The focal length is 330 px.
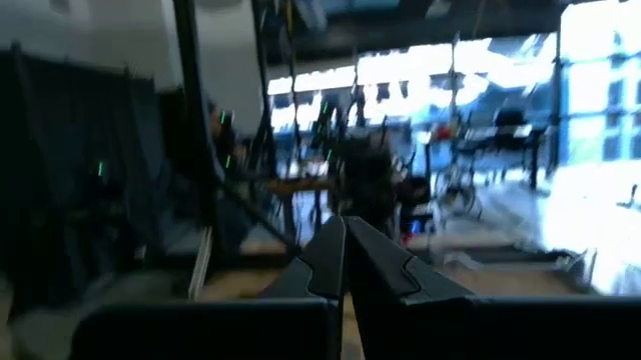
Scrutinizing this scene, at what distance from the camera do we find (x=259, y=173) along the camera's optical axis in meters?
2.054

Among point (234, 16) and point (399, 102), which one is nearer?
point (234, 16)

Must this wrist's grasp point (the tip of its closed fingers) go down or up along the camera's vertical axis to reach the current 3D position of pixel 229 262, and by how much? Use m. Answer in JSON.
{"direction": "down", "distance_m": 0.190}

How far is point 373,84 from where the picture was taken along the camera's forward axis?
4076 mm

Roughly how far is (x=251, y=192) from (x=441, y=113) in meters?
3.062

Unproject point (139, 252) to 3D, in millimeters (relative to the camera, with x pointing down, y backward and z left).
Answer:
(194, -834, 460)

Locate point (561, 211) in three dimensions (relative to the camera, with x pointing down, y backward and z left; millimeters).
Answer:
(365, -3426, -2577)

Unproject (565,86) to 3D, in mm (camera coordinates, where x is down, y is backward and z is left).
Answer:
(-1128, -4006, -3066)

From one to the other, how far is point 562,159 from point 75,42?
531.0 centimetres

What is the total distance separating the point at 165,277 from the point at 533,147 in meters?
4.667

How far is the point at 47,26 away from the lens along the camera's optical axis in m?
2.202

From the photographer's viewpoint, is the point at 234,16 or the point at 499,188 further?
the point at 499,188

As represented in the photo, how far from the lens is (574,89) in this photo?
13.117 ft

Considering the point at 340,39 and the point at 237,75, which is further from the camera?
the point at 340,39

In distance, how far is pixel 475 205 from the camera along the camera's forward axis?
378.0 cm

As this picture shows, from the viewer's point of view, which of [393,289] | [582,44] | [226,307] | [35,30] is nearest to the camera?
[226,307]

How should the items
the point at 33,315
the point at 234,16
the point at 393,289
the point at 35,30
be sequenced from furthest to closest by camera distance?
the point at 234,16 → the point at 35,30 → the point at 33,315 → the point at 393,289

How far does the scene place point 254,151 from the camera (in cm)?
223.2

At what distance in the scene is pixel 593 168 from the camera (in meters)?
4.024

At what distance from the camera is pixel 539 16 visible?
3.917 meters

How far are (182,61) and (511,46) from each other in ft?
14.649

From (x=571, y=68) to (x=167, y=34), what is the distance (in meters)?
4.537

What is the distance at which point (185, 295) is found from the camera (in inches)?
26.90

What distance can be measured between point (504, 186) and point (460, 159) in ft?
2.433

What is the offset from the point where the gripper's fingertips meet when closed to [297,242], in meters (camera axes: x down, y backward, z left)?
(0.133, -0.651, 0.059)

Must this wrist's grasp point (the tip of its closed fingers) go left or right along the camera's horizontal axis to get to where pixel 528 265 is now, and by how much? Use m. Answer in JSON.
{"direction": "right", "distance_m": 0.431}

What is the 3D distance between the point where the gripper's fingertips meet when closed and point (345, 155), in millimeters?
505
